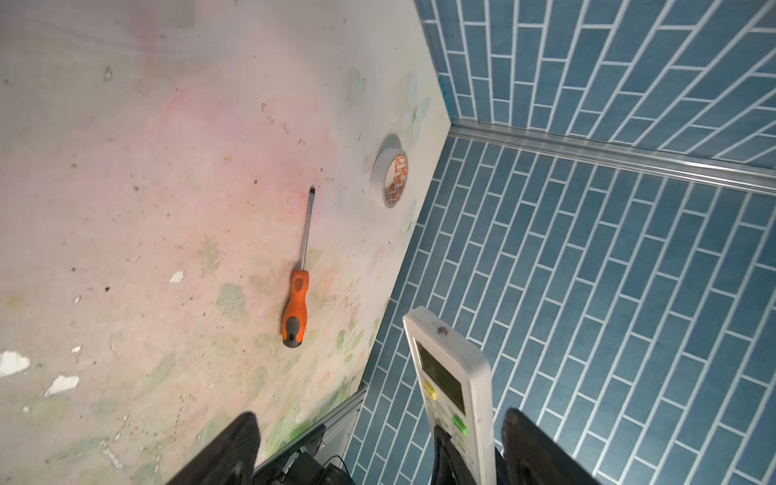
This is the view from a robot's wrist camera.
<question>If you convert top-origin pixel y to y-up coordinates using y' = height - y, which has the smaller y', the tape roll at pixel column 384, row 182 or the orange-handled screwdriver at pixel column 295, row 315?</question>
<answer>the orange-handled screwdriver</answer>
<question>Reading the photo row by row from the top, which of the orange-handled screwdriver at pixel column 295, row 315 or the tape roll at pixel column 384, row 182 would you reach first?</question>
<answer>the tape roll</answer>
